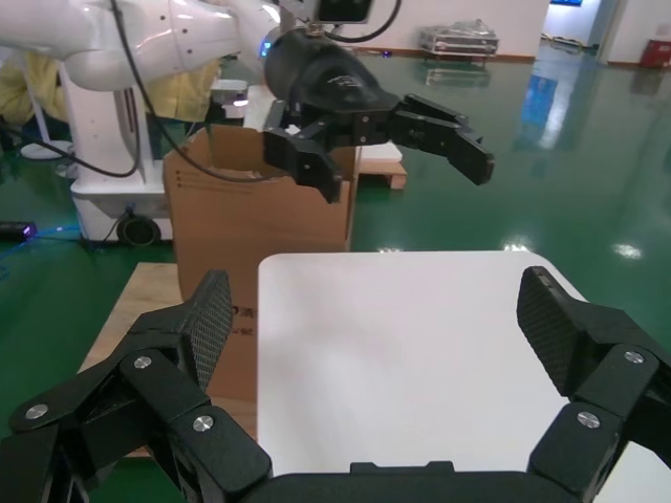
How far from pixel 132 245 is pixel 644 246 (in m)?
2.646

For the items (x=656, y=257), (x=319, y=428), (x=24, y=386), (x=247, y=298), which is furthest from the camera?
(x=656, y=257)

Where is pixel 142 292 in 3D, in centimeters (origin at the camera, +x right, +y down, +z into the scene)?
(-79.3, 17.1, 189.8)

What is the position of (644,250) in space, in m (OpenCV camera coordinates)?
(1.618, -0.003, 2.328)

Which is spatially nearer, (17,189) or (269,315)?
(269,315)

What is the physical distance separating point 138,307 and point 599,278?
2.048 metres

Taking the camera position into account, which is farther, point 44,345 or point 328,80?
point 44,345

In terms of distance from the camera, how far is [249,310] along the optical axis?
1124mm

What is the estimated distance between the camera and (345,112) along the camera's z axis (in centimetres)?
33.3

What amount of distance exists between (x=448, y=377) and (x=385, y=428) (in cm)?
12.7

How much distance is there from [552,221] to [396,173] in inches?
37.45

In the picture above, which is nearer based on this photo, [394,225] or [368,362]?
[368,362]

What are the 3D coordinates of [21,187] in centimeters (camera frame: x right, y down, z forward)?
(-191.6, -39.3, 283.7)

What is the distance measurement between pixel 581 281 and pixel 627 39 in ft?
18.836

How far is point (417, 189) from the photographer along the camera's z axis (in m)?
2.879

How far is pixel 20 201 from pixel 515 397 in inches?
116.42

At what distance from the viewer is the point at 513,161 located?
10.782ft

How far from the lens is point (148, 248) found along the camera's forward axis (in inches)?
88.30

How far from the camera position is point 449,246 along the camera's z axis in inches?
91.78

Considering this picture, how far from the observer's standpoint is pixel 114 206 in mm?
2227

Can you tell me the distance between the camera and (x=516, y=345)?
0.691 metres

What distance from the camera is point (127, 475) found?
1281mm

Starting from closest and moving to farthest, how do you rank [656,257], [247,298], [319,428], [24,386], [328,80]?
1. [328,80]
2. [319,428]
3. [247,298]
4. [24,386]
5. [656,257]
